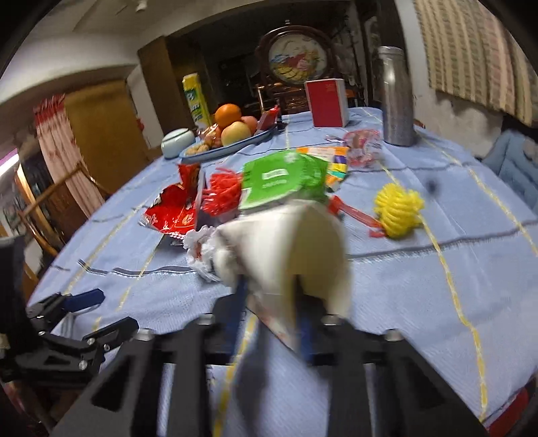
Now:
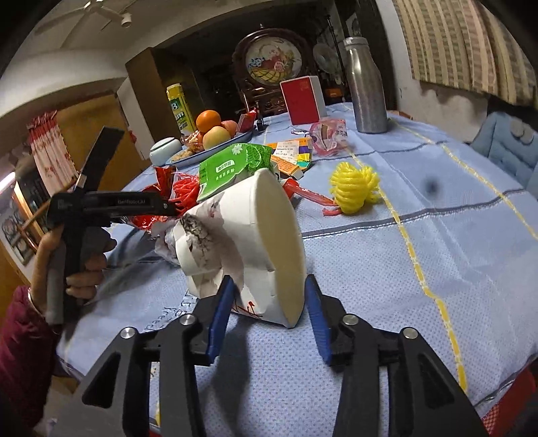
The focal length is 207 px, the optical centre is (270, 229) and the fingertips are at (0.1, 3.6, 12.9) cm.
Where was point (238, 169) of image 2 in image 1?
[292, 183]
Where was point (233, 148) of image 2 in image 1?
[285, 155]
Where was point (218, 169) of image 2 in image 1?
[265, 176]
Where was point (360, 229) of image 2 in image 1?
[405, 255]
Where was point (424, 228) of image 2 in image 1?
[459, 257]
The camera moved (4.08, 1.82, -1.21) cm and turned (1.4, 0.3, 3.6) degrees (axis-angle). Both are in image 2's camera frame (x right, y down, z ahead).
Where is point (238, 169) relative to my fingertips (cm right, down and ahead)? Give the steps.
In image 1: (292, 183)
Lens distortion: small
With the camera's turn undone = (292, 183) rotated by (-1.4, -0.3, -3.6) degrees = (288, 187)
Parallax in x = 288 - 238 = 50 px
Pixels from centre = 288 - 270 = 18 px
Depth = (focal length · move right - pixels from centre · move ahead) / parallax = (207 · 4.08 - 18 · (-1.21)) / 50 = (844.56 - (-21.78)) / 50 = 866.34 / 50 = 17.3 cm
Right of the camera ≈ -2.8 cm
Down from the camera ≈ -5.2 cm
Offset = (right, down, depth) - fingertips = (-2.8, -5.2, 17.3) - (0.1, 3.6, 12.9) = (-2.9, -8.8, 4.4) cm
Between the fingers? no
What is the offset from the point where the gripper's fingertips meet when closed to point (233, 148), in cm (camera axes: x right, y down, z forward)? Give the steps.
In image 1: (285, 155)
Lens distortion: too large to triangulate
Depth ≈ 19.1 cm
Right of the camera ≈ -3.6 cm
Down from the camera ≈ -8.0 cm
Offset = (right, down, depth) - fingertips = (-3.6, -8.0, 19.1) - (0.1, 3.6, 12.9) = (-3.7, -11.6, 6.2) cm
Between the fingers? no
